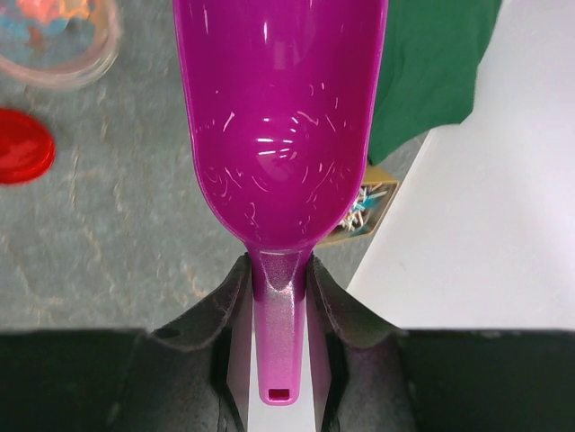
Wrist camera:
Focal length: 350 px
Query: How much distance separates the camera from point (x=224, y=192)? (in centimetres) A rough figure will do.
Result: 12
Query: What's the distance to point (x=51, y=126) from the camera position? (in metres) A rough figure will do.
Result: 0.29
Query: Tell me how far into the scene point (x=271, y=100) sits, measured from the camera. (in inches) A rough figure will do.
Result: 4
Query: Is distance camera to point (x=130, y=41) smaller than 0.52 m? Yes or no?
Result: Yes
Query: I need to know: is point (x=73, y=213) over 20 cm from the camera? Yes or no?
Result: Yes
